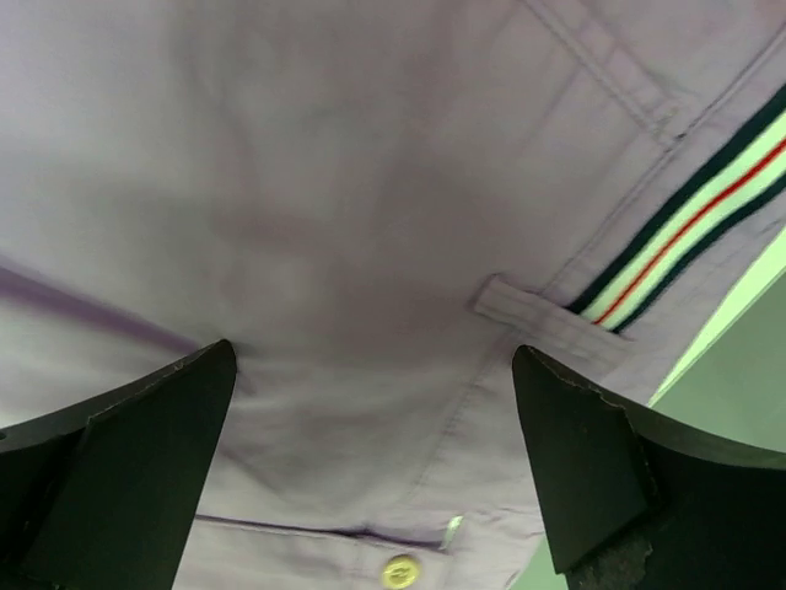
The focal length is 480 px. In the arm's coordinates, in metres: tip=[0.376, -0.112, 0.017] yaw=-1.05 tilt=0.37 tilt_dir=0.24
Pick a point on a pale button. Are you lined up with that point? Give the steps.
Pale button: pixel (402, 570)
Where the gripper would land: (372, 353)
Gap right in the picture ≈ 0.011 m
Gap up in the picture ≈ -0.125 m
Picture right, in the arm's axes = (cos(yaw), sin(yaw)) = (cos(-1.05), sin(-1.05)) = (0.498, -0.867)
Picture up, in the arm's axes = (-sin(yaw), cos(yaw)) = (0.867, 0.498)
Move = gap right · picture right + gap up · picture up = 0.011 · (0.498, -0.867) + (-0.125) · (0.867, 0.498) = (-0.103, -0.072) m
New position = tip + move = (0.376, -0.112) + (-0.103, -0.072) = (0.273, -0.184) m
Distance to move = √((-0.103)² + (-0.072)²) = 0.126 m
Lined up (within 0.02 m)? 0.126 ≥ 0.02, so no
